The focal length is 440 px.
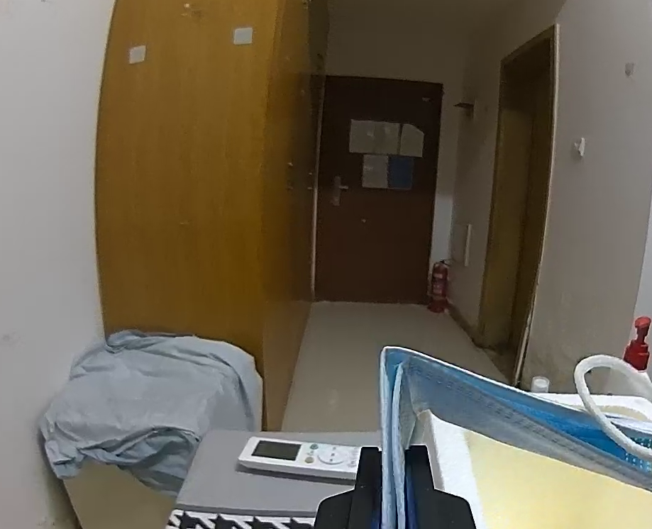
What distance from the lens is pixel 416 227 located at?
3.876m

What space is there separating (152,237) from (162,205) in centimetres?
10.7

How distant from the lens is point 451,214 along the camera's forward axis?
12.571 ft

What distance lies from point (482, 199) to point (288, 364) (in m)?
1.814

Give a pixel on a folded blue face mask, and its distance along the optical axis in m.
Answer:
[531,427], 0.106 m

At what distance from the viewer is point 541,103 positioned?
6.975ft

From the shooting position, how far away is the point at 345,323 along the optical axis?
341.8 cm

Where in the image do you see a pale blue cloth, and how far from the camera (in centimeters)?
(147, 399), 104.6 centimeters

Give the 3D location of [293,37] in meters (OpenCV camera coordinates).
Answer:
(-0.160, -0.929, 1.607)

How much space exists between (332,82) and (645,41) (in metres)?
2.874

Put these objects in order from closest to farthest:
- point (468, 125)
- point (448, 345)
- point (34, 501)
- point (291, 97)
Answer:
point (34, 501) → point (291, 97) → point (448, 345) → point (468, 125)

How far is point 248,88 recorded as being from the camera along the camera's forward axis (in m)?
1.270

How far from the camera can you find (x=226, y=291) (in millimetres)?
1390

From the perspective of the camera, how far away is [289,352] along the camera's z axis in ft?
7.406

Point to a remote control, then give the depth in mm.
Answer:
(304, 456), 436 mm

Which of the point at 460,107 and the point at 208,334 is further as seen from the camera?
the point at 460,107

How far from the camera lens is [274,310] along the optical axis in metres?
1.701

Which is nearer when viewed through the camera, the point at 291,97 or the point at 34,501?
the point at 34,501

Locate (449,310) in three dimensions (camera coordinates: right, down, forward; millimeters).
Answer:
(1079, 391, 3714)

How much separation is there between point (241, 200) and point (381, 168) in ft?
8.705

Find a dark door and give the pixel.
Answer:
(374,201)
